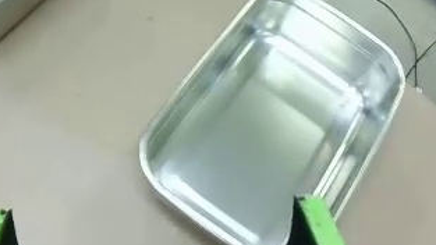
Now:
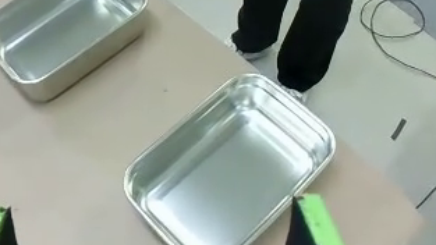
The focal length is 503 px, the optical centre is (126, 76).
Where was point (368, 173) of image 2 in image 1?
[420, 103]
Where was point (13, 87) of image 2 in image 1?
out of view
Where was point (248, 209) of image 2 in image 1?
[295, 169]
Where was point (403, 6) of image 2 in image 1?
out of view
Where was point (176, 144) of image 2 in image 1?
[194, 91]
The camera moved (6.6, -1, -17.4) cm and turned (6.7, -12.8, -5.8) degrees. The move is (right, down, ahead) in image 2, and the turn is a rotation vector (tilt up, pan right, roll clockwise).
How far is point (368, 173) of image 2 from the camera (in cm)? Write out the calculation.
Match in image 1: (420, 103)
Lens distortion: too large to triangulate
Depth by eye ≈ 47.7 cm
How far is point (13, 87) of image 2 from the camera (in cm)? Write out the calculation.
Match in image 1: out of view, so can't triangulate
Depth by eye ≈ 59.0 cm
